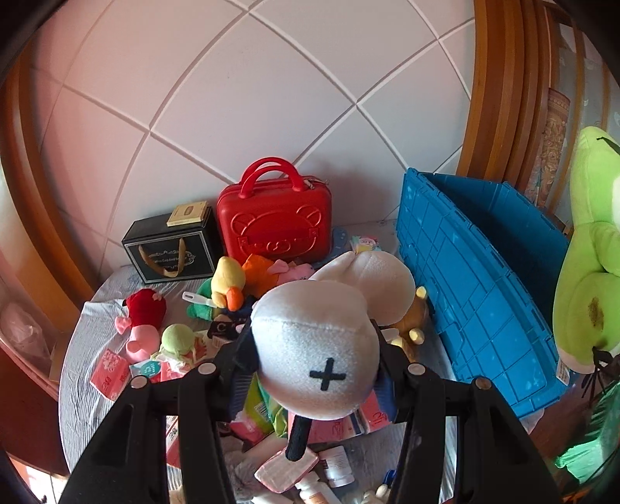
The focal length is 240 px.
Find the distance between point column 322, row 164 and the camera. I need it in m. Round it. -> 0.70 meters
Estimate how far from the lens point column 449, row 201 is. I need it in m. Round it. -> 0.40 meters
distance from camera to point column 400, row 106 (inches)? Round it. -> 24 inches
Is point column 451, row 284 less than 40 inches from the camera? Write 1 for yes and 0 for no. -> 1
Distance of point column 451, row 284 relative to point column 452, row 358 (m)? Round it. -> 0.15 meters
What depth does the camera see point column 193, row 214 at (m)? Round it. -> 0.58 meters
